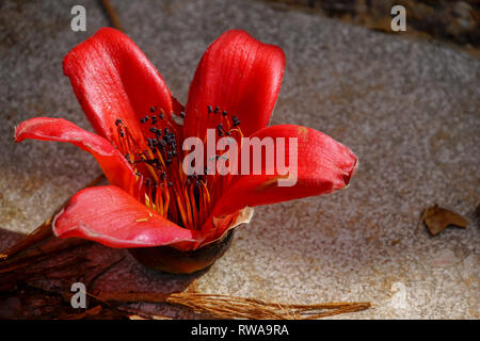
The flower center at (170, 168) is approximately 1.5 in in width.
From the image, the width of the brown debris at (442, 220) is estimated at 0.4 in.
The length of the red flower at (159, 143) is about 4.1 in.
Measured from the camera, the flower center at (170, 168) is 11.2 in away.
